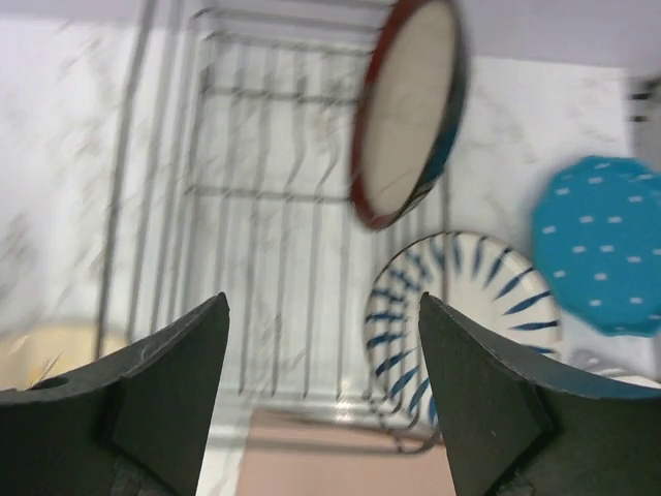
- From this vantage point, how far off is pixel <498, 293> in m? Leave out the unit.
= 0.43
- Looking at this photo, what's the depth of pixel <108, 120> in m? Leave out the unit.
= 0.43
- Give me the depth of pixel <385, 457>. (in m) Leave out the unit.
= 0.39
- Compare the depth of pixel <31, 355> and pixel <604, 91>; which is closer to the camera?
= pixel <31, 355>
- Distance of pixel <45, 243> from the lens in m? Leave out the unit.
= 0.40
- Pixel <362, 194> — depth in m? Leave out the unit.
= 0.40
